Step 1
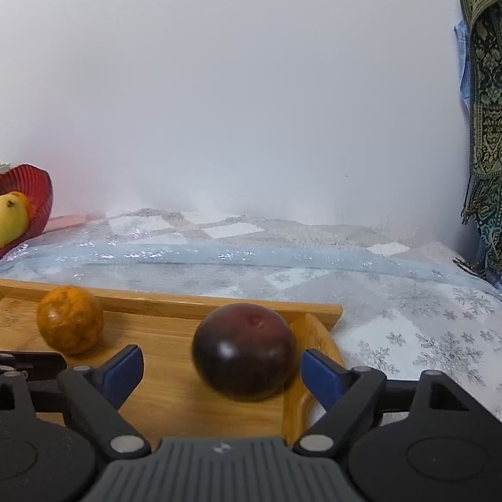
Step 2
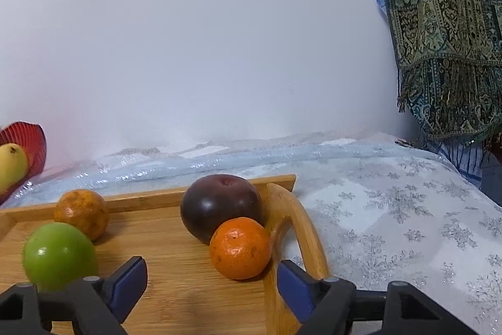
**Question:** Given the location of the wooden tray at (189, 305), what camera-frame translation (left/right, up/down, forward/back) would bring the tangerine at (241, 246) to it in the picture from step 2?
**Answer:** Left: 0.033 meters / down: 0.040 meters / forward: 0.000 meters.

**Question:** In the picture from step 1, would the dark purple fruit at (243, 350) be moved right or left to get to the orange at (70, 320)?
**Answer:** Left.

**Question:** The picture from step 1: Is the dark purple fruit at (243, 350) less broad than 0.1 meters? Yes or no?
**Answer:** Yes.

